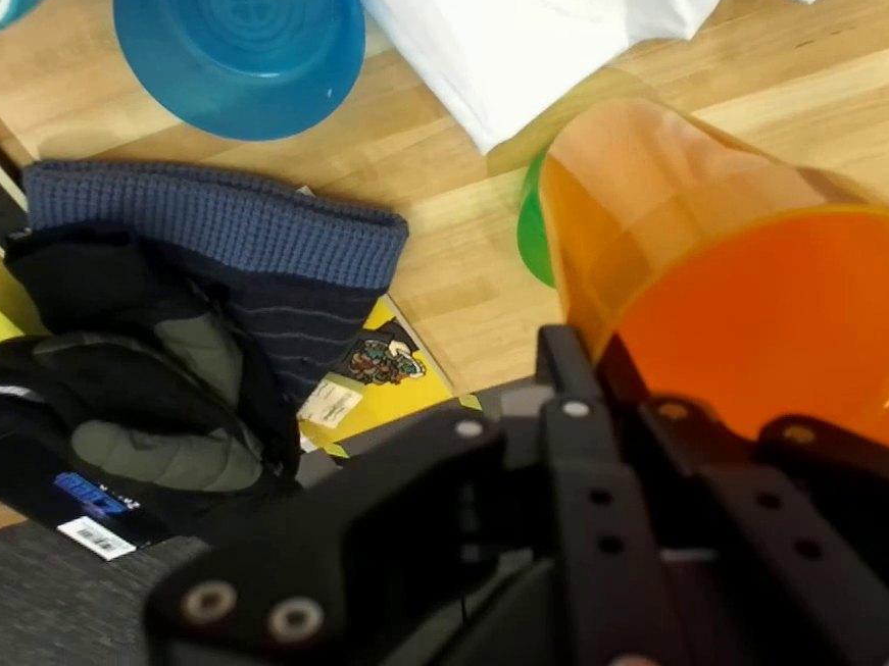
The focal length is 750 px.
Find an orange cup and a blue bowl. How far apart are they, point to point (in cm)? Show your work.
Orange cup: pixel (787, 297), depth ≈ 21.4 cm
Blue bowl: pixel (238, 9), depth ≈ 39.8 cm
Difference across the image ≈ 26.0 cm
Depth difference = 39.8 - 21.4 = 18.4 cm
Straight-line distance = √(difference across the image² + depth difference²) = √(26.0² + 18.4²) = 31.9 cm
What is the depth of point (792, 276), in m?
0.213
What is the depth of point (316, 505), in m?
0.099
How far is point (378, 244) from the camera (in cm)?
46.1
